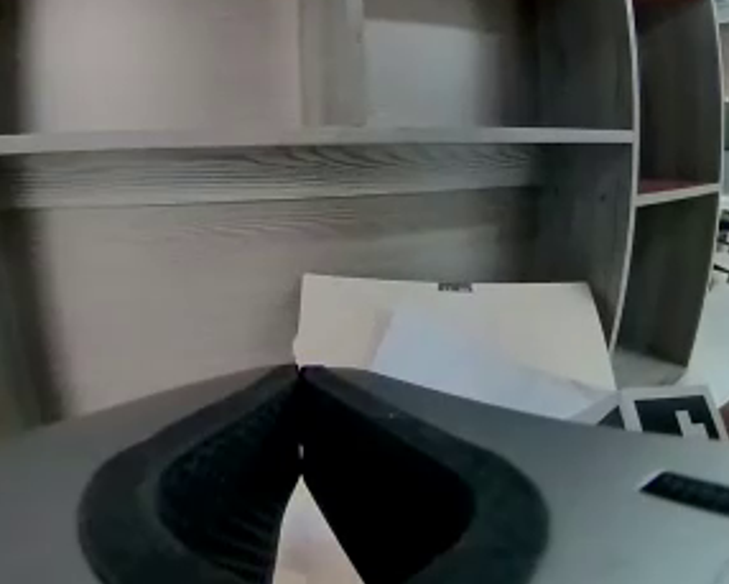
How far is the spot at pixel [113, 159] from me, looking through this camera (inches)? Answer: 10.8 inches
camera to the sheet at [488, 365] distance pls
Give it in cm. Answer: 37.9 centimetres
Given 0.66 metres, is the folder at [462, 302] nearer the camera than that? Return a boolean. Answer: true
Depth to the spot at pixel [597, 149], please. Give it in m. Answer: 0.397 metres
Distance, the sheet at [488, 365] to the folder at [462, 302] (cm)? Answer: 7.0 centimetres
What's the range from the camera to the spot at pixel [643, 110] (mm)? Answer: 536 millimetres
